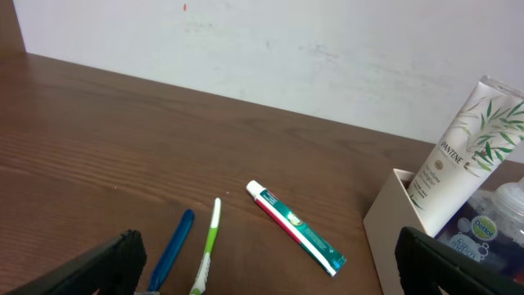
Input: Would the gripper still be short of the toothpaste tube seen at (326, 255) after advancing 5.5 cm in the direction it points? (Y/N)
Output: Y
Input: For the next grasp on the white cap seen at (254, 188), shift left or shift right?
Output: I'm going with left.
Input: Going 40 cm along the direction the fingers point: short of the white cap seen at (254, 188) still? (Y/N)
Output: N
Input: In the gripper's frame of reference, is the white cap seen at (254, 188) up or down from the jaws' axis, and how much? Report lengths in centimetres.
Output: You'd move 12.4 cm down.
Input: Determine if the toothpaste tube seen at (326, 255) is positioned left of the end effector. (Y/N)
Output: N
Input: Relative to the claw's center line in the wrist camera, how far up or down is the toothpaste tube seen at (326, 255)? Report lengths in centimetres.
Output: Approximately 15.8 cm down.
